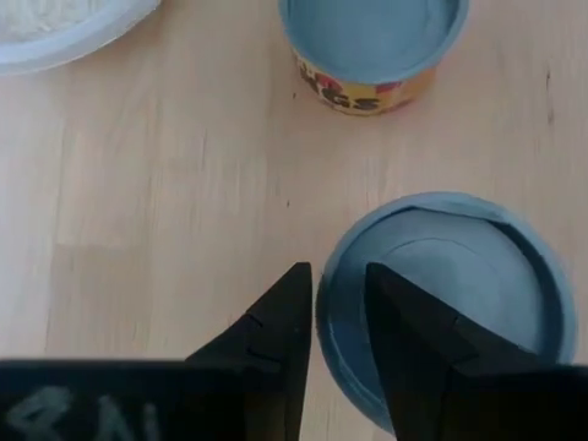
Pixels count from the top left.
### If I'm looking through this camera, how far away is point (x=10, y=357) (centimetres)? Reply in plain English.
The camera sees point (x=10, y=357) at a depth of 17.0 centimeters.

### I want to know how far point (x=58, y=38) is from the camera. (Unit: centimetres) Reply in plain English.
Point (x=58, y=38) sits 13.3 centimeters from the camera.

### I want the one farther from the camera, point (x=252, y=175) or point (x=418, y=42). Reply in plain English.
Of the pair point (x=252, y=175) and point (x=418, y=42), the one farther out is point (x=252, y=175).

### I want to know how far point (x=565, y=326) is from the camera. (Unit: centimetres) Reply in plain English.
Point (x=565, y=326) sits 10.7 centimeters from the camera.

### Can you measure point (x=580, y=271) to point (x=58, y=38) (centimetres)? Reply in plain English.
Point (x=580, y=271) and point (x=58, y=38) are 20.4 centimeters apart.

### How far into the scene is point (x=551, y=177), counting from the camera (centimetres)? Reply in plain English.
The camera is separated from point (x=551, y=177) by 15.3 centimeters.

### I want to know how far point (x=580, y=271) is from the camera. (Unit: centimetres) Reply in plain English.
The depth of point (x=580, y=271) is 14.8 centimeters.

